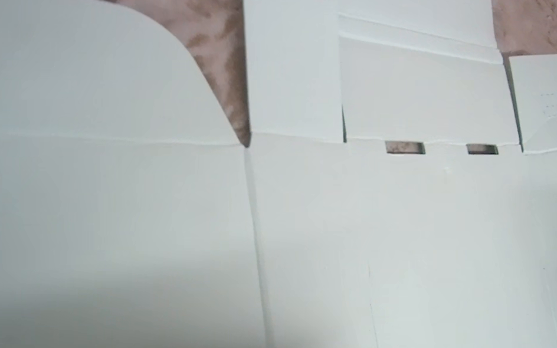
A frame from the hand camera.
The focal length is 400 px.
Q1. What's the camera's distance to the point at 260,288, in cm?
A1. 11.7 centimeters

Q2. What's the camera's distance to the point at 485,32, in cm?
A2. 21.0 centimeters

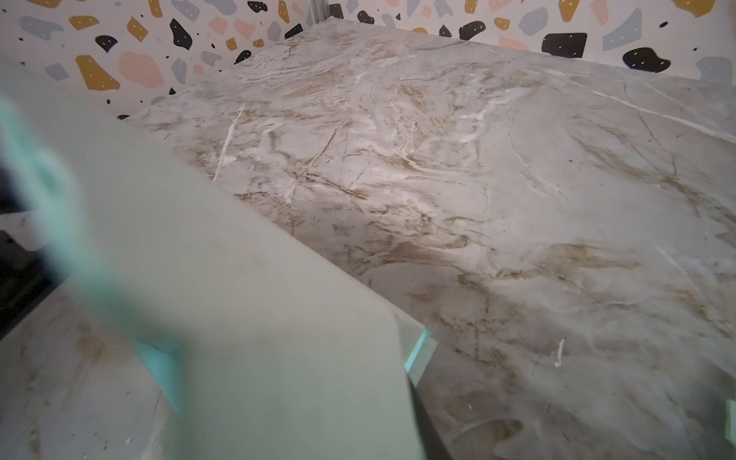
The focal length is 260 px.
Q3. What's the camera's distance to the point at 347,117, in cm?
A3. 34.4 centimeters

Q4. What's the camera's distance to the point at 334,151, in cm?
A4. 30.3 centimeters

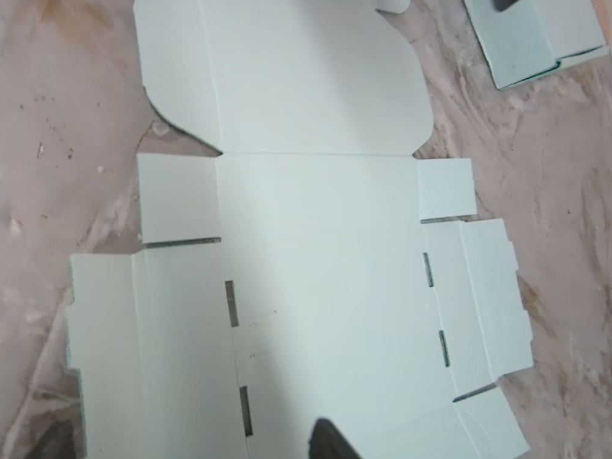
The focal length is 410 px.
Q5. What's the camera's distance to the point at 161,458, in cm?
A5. 16.1 centimeters

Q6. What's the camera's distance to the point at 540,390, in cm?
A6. 34.1 centimeters

